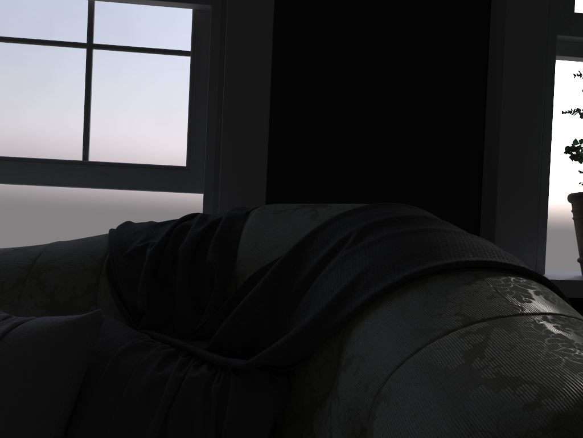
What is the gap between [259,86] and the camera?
6.34 ft

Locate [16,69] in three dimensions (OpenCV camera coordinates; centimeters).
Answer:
(-106, -62, 195)

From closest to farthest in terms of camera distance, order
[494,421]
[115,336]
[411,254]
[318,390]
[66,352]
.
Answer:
[494,421]
[411,254]
[318,390]
[66,352]
[115,336]

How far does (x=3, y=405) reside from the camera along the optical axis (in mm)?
959

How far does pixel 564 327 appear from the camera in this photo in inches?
24.5

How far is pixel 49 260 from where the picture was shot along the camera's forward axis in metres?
1.41

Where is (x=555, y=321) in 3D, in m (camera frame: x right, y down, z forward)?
(0.33, 0.12, 0.64)

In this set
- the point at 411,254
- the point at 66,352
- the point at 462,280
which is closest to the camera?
the point at 462,280

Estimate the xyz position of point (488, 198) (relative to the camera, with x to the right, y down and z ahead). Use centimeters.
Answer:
(82, -13, 211)

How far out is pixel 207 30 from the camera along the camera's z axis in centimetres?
199

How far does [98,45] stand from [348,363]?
1.71 metres

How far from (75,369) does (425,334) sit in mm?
726

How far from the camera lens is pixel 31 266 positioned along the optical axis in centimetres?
140

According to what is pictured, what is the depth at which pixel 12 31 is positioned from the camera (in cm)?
194

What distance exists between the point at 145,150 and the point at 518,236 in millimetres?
1542

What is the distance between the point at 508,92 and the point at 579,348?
1.71 meters

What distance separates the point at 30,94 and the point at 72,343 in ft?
4.36

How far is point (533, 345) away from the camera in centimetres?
57

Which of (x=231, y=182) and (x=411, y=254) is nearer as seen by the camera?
(x=411, y=254)

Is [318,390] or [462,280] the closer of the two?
[462,280]

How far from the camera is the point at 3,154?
195 centimetres

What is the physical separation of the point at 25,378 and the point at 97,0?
5.02 feet
